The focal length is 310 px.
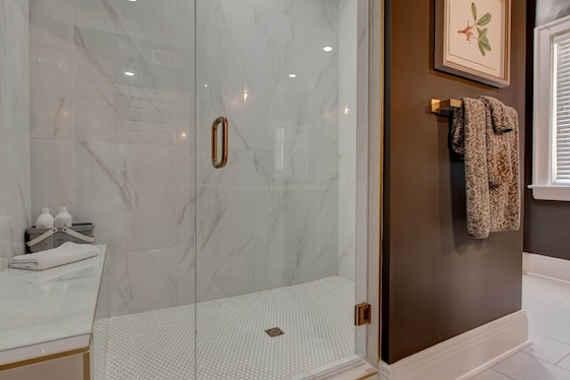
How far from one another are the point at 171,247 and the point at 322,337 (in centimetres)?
111

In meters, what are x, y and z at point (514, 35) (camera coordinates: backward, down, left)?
(-1.68, -0.84, -1.25)

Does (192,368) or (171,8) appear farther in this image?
(171,8)

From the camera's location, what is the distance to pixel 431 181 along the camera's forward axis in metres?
1.38

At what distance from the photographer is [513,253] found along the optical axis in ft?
5.64

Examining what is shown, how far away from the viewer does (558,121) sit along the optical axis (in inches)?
109

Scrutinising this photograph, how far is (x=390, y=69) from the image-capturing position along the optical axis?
1.24 metres

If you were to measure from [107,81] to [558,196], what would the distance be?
367 cm

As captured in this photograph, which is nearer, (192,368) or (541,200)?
(192,368)

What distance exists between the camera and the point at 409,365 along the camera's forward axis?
128 centimetres

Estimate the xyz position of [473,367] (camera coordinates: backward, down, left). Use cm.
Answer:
(-148, 87, -92)

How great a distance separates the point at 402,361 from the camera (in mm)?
1266

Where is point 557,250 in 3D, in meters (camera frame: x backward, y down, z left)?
(-2.76, 0.55, -2.47)

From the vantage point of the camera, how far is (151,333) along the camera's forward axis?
1738 millimetres

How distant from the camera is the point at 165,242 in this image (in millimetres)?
2019

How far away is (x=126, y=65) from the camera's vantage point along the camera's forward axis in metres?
1.92

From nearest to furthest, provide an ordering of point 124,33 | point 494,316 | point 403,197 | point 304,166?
point 403,197 → point 494,316 → point 124,33 → point 304,166

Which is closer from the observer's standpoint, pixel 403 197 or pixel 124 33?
pixel 403 197

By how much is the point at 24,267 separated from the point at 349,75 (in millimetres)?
2301

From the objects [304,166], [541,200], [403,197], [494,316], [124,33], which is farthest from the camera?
[541,200]

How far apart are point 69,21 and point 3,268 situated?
4.55 feet

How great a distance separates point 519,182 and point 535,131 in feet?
5.88

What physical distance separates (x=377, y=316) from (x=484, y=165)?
0.83 metres
